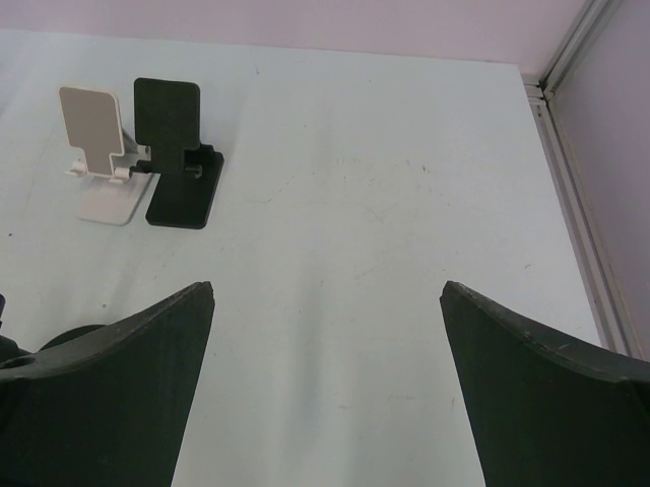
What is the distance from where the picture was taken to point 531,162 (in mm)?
523

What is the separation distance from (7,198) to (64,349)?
0.505 meters

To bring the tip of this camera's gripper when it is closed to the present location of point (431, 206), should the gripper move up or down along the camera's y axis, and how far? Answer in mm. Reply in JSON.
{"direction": "up", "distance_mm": 65}

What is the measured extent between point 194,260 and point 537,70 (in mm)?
600

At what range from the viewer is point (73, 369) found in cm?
7.2

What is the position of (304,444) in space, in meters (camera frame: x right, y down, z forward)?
(-0.022, 0.176, 0.349)

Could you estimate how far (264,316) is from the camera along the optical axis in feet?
1.334

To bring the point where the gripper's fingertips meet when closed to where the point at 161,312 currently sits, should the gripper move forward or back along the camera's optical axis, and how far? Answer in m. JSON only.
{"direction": "back", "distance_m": 0.040}

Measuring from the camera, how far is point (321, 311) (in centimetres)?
41.1

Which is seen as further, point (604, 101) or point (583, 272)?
point (604, 101)

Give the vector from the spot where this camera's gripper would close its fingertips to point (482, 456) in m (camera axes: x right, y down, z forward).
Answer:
(0.045, 0.043, -0.037)

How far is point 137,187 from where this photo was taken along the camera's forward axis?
0.474 meters

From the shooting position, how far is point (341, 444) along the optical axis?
0.350m

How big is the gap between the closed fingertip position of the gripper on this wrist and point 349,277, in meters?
0.283

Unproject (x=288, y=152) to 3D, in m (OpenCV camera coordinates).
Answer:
(-0.053, -0.122, 0.516)

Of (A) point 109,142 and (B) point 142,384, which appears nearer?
(B) point 142,384

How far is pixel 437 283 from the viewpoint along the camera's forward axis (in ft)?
1.413

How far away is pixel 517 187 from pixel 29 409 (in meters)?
0.535

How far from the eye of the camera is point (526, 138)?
0.545 m

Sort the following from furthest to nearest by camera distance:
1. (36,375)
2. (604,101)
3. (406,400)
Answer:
1. (604,101)
2. (406,400)
3. (36,375)

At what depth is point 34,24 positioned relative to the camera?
0.620 m

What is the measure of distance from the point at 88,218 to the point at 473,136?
0.497 m

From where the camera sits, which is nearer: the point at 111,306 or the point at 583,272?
the point at 111,306

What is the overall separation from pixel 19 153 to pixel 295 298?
407 mm

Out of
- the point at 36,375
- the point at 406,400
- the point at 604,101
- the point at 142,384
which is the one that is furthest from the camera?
the point at 604,101

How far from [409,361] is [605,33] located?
518mm

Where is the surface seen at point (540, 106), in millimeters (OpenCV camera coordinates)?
(332, -221, 619)
